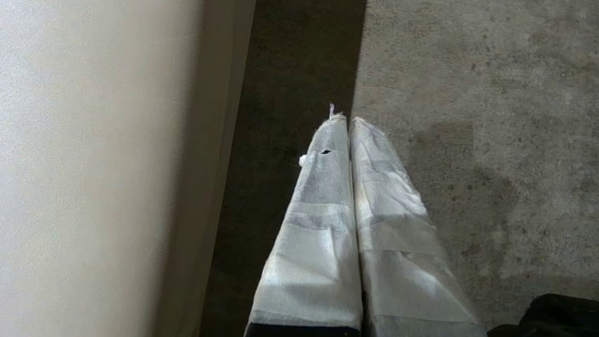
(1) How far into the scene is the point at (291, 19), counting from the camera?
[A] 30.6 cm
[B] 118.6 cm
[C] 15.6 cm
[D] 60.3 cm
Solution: [D] 60.3 cm
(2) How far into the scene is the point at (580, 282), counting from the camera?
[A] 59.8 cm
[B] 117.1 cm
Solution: [A] 59.8 cm
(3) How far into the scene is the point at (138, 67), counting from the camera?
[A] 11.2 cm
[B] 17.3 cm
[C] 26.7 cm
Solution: [B] 17.3 cm
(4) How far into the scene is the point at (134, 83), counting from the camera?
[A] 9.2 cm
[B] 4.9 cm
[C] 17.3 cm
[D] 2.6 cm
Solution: [C] 17.3 cm
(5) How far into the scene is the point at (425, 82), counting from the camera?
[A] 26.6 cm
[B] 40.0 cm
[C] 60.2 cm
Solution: [C] 60.2 cm
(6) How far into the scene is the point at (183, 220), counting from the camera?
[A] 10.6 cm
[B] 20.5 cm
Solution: [B] 20.5 cm
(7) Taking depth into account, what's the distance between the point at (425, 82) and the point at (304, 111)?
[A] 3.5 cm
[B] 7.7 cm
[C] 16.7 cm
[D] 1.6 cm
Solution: [C] 16.7 cm
